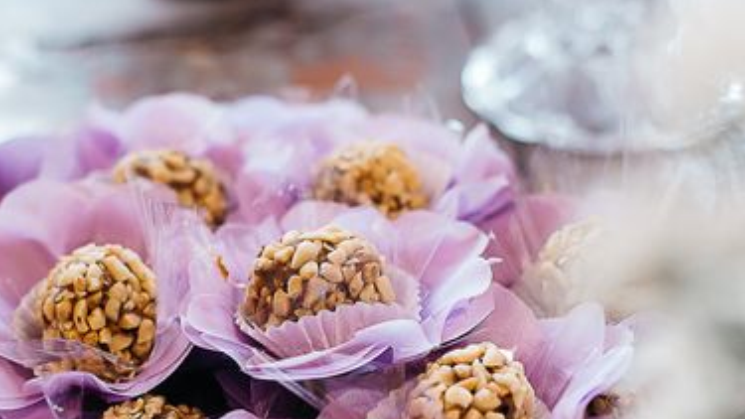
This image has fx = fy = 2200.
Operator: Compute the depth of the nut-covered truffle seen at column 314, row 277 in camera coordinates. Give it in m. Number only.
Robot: 0.468
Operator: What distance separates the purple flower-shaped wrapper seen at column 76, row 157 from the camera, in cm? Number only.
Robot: 55.4
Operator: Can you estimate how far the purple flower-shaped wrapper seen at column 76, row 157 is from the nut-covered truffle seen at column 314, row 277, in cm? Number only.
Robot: 11.2
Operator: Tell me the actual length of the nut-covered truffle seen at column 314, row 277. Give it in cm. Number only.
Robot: 3.0
